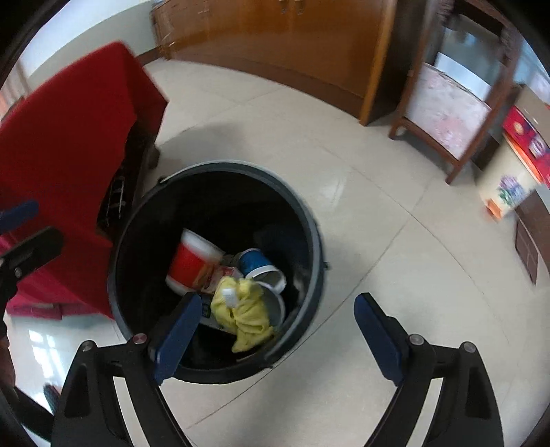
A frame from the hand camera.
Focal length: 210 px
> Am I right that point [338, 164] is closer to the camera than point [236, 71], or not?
yep
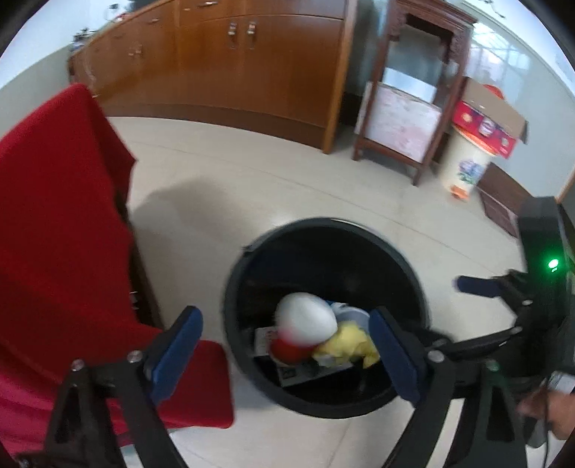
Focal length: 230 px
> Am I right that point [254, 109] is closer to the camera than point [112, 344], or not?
nope
